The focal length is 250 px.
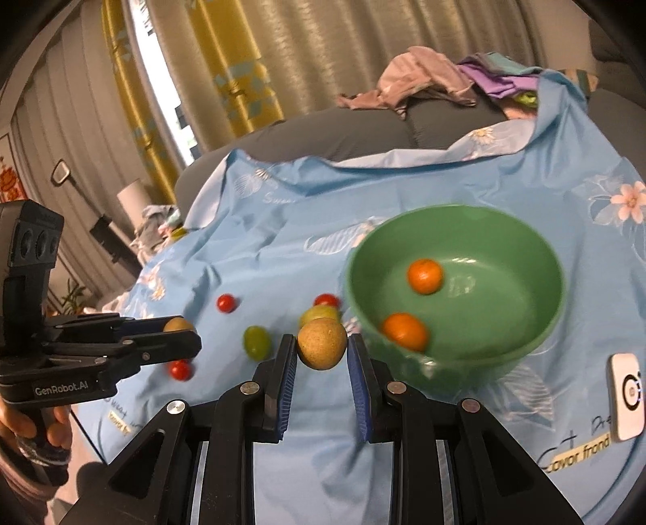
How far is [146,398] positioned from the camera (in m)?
0.238

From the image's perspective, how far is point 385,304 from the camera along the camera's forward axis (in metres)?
0.262

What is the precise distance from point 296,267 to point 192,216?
0.518 m

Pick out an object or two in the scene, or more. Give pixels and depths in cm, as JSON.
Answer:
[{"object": "green bowl", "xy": [525, 258], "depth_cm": 20.9}, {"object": "cloth", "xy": [282, 242], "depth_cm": 41.8}]

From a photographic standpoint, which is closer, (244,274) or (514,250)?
(514,250)

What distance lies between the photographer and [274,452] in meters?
0.176

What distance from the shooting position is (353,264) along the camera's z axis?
0.233 metres

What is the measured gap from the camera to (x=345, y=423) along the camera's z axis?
16.2 centimetres

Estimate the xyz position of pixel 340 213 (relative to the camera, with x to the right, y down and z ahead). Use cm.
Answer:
(3.7, -12.8, 48.4)

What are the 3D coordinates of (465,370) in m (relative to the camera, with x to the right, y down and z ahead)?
(0.088, 0.057, 0.126)

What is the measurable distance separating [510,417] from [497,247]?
0.190 m

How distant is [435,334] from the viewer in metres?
0.228

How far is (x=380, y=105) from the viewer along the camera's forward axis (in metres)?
0.518

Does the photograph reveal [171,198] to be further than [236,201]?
Yes

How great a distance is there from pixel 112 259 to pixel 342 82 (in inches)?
60.20

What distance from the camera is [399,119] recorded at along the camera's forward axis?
513 millimetres

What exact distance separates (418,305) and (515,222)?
14.9 cm

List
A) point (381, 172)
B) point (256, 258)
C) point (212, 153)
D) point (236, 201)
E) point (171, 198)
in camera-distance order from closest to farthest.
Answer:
point (256, 258) → point (381, 172) → point (236, 201) → point (212, 153) → point (171, 198)
